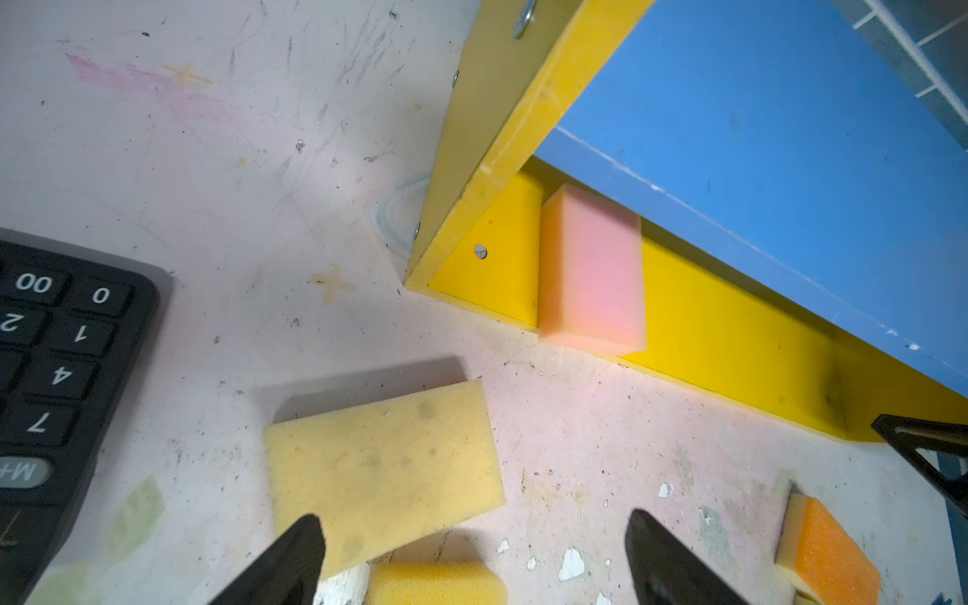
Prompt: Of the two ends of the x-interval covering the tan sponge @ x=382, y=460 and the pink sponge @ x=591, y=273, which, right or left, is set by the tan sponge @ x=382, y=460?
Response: left

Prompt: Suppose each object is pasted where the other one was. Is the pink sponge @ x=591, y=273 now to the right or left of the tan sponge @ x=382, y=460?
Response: left

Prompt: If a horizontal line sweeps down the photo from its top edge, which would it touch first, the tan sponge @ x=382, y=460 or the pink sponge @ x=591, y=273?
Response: the pink sponge

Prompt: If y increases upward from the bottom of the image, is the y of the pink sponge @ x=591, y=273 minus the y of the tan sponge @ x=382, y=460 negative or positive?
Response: positive

